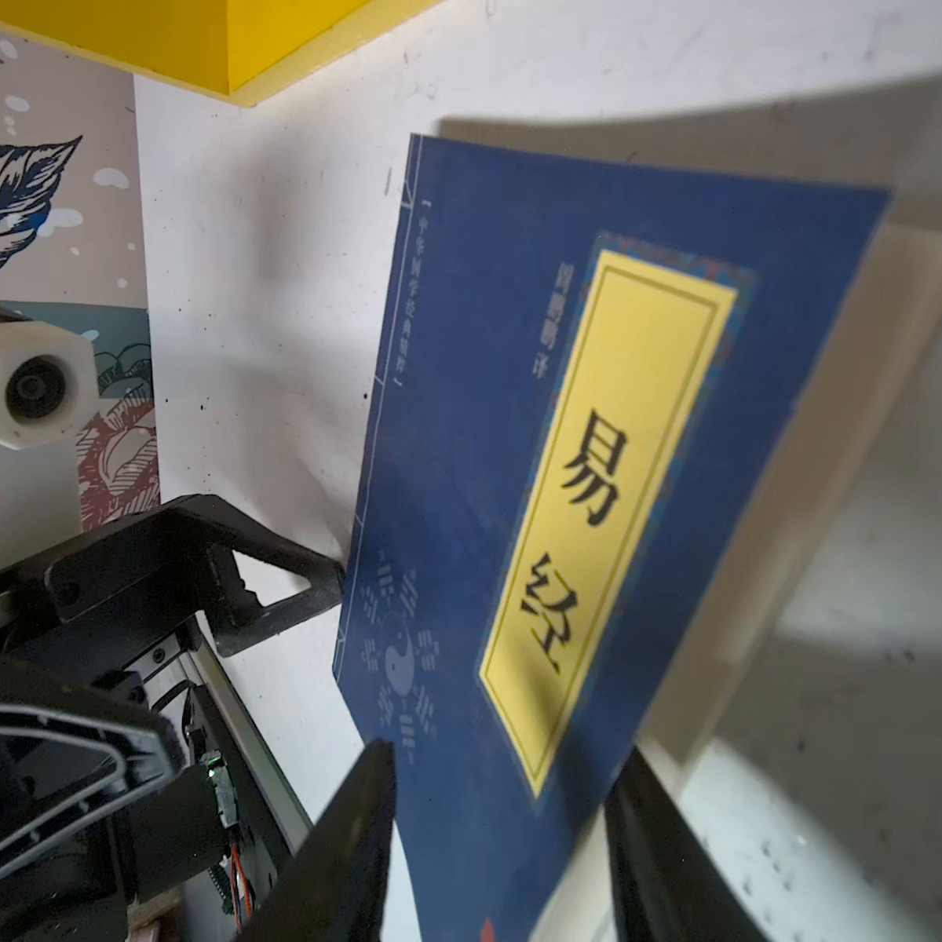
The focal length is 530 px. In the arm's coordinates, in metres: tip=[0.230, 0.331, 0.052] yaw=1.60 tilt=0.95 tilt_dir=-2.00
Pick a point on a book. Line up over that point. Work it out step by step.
Book: at (614, 305)
Where the gripper would land: (555, 731)
Gap right in the image ≈ 0.012 m
Gap up in the image ≈ 0.075 m
Image right, in the arm's axes = (cos(yaw), sin(yaw)) = (cos(1.60), sin(1.60)) = (-0.029, 1.000)
Image up, in the arm's axes = (-sin(yaw), cos(yaw)) = (-1.000, -0.029)
Move = gap right * image right + gap up * image up = 0.012 * (-0.029, 1.000) + 0.075 * (-1.000, -0.029) = (-0.075, 0.010) m
Target = tip + move = (0.230, 0.331) + (-0.075, 0.010) = (0.155, 0.341) m
Distance to move = sqrt((-0.075)^2 + 0.010^2) = 0.076 m
Lined up to begin with (within 0.02 m)? 0.076 >= 0.02, so no
